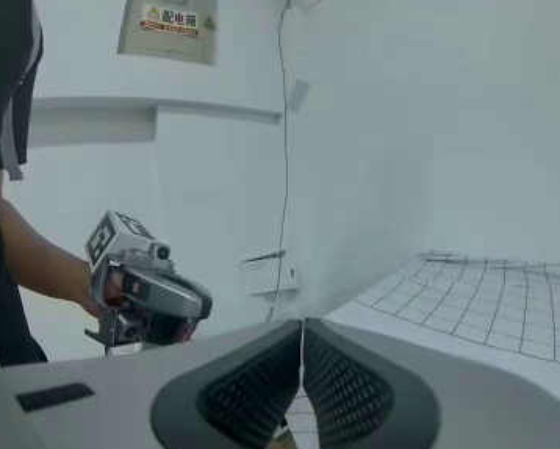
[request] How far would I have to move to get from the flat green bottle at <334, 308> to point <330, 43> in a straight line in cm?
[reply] flat green bottle not visible
[request] Where in the image do you see the wall sign, and how far from the camera (in cm)?
[reply] <169, 17>, 91.3 cm
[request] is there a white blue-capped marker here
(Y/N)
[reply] N
